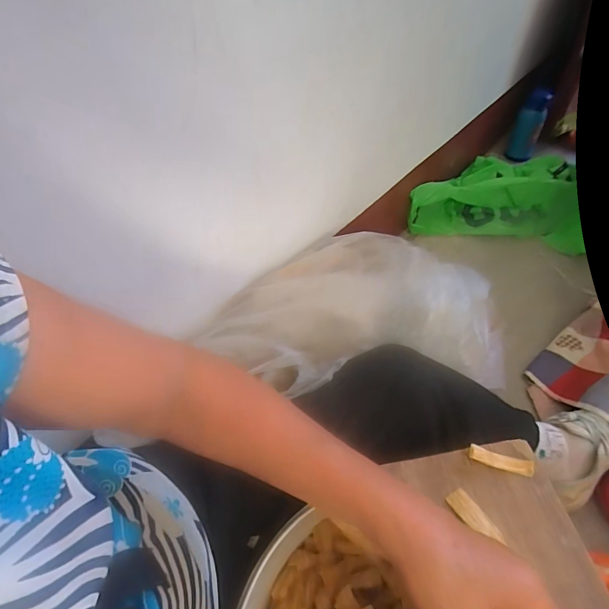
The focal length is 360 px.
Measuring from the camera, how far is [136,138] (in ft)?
1.021

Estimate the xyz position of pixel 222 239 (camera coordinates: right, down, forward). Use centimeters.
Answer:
(-12.1, -9.5, 53.6)

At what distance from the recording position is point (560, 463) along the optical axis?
54.3 cm

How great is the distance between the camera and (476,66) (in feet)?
2.939

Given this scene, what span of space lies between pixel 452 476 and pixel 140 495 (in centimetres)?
29.3

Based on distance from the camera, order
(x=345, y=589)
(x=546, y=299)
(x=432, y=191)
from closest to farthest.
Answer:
(x=345, y=589)
(x=546, y=299)
(x=432, y=191)

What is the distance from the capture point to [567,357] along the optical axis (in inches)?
29.04

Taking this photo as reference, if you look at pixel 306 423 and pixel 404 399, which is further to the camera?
pixel 404 399

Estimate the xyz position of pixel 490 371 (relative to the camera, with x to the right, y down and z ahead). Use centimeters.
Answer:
(28.9, 10.4, 56.3)

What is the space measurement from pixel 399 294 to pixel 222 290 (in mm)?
277

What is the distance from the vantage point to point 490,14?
787 millimetres

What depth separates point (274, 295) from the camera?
54.2 centimetres

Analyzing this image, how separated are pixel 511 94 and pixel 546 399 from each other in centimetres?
99.4

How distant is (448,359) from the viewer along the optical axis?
0.486 m

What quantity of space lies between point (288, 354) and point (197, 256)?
198 mm

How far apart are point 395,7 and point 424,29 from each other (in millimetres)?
150

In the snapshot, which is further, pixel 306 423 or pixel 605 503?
pixel 605 503

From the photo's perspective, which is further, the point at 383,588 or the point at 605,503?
the point at 605,503

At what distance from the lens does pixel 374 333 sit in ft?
1.551

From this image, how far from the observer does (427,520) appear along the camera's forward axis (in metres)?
0.237

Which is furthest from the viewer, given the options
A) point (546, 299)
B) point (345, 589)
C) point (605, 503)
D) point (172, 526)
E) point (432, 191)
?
point (432, 191)

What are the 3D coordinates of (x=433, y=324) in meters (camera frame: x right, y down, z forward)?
(0.169, 0.026, 0.473)

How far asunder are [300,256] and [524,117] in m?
0.942
